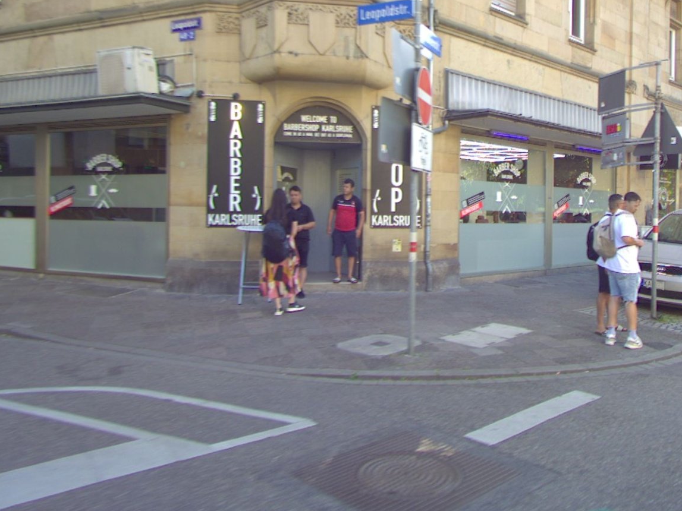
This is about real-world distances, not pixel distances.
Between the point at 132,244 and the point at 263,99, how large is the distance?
3.34m

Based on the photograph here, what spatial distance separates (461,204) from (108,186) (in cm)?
626

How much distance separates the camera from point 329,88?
9594mm

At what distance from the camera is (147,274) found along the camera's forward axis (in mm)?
10483

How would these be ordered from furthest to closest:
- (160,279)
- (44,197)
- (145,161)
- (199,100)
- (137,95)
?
(145,161) → (44,197) → (160,279) → (199,100) → (137,95)

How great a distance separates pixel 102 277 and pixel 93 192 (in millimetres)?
1449

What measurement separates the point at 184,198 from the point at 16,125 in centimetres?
432

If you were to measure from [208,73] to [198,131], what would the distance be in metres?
0.90

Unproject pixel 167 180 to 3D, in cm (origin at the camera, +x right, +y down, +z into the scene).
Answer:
(-283, -121, 1009)

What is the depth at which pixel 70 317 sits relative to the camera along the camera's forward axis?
27.8 feet

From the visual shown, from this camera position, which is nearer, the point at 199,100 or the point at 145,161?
the point at 199,100

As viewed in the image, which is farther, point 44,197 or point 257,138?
point 44,197

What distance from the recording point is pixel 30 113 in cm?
1057

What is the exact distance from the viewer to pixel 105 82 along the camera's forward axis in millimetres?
9917

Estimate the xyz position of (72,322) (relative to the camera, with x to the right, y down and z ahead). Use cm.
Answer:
(-344, 82, 819)

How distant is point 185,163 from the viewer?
9920 millimetres

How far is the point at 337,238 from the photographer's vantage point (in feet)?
32.3

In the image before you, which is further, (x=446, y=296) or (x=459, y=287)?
(x=459, y=287)

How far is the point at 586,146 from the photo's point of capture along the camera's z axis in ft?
43.2

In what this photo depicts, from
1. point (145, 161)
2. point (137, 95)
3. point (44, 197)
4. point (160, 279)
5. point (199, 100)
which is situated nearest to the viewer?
point (137, 95)

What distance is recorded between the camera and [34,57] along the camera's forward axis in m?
11.5

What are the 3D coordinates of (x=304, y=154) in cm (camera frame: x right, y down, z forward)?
(-68, -188, 1139)

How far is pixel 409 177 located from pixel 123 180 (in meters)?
4.94
